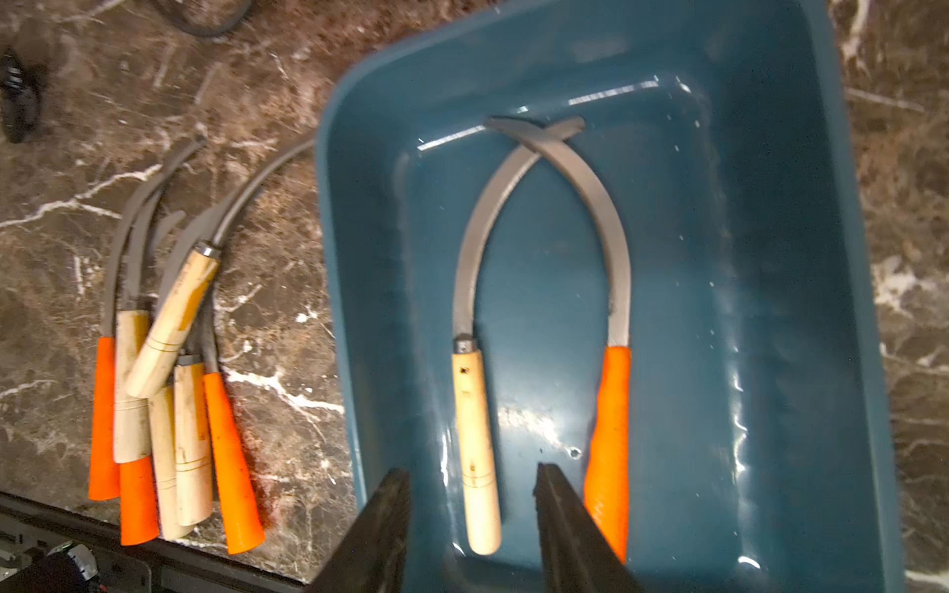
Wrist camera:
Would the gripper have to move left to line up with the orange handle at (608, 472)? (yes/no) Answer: No
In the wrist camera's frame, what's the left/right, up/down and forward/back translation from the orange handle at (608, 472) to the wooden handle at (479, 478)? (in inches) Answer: Left by 3.2 inches, down by 0.4 inches, forward by 0.4 inches
